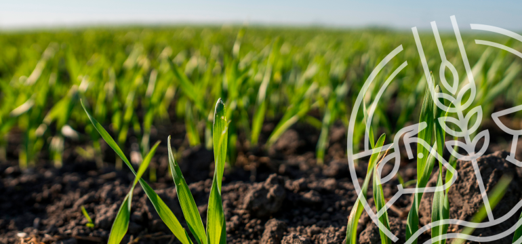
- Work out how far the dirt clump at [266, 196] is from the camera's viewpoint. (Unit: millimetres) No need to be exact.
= 317
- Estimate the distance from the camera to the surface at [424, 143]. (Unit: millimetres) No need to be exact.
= 227
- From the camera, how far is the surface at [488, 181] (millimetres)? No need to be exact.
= 278
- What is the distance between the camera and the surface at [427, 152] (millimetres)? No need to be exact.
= 226
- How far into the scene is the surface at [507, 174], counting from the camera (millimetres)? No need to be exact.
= 279
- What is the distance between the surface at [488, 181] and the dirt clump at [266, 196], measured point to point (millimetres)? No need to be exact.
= 171
